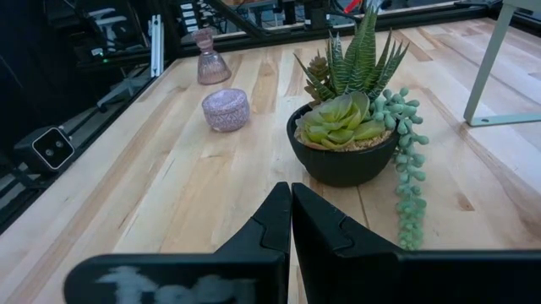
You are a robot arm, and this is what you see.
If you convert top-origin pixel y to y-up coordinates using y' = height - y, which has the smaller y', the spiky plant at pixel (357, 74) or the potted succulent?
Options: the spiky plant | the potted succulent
the potted succulent
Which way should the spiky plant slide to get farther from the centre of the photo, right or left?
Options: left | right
right
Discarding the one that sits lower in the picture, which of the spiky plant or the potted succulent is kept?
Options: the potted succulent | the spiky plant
the spiky plant
